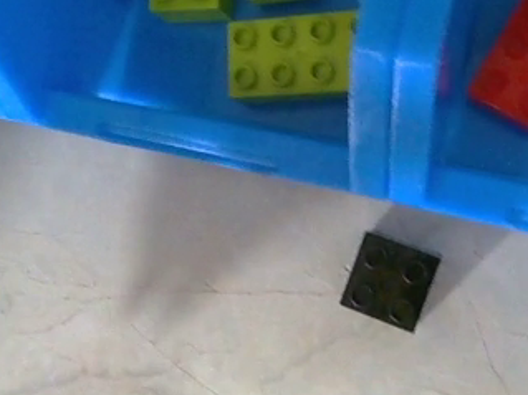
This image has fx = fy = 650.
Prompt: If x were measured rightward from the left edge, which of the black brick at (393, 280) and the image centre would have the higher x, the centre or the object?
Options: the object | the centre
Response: the object

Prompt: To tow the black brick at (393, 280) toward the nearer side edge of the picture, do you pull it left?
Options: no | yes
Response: no

